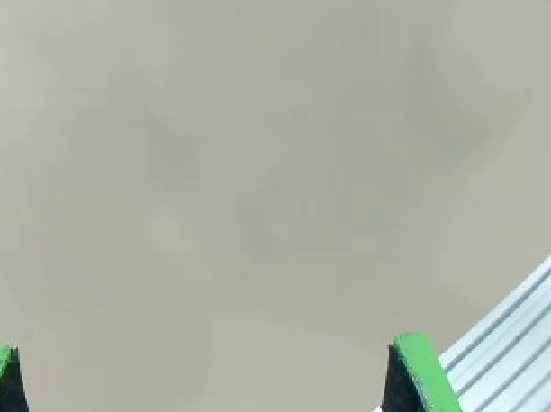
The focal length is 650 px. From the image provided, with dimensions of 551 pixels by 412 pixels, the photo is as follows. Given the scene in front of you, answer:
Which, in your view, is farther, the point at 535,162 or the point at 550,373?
the point at 550,373

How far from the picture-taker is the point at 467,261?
55.0cm

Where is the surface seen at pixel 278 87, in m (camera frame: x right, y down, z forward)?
(0.003, -0.104, 0.565)

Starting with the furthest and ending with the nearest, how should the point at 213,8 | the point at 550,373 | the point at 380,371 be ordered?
the point at 550,373, the point at 213,8, the point at 380,371

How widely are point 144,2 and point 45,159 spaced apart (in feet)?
0.558

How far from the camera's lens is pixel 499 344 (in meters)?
0.682

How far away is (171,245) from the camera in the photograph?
54.1 centimetres

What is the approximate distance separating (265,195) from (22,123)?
0.227 metres

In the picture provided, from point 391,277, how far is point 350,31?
0.728 feet

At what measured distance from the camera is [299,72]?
1.863 feet

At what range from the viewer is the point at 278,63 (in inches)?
22.37

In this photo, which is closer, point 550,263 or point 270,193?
point 270,193

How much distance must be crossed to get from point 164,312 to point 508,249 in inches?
11.89

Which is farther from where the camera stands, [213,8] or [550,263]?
[550,263]

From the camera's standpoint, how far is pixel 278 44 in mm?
571

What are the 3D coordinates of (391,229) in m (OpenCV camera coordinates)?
(0.099, 0.020, 0.551)

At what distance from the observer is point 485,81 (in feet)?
1.884

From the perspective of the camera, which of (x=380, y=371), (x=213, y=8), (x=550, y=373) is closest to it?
(x=380, y=371)

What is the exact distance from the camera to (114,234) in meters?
0.541

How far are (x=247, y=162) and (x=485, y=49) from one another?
0.248m

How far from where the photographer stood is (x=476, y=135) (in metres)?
0.566

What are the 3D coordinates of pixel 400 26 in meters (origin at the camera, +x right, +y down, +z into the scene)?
(0.117, -0.164, 0.579)

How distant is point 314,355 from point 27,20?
399 millimetres
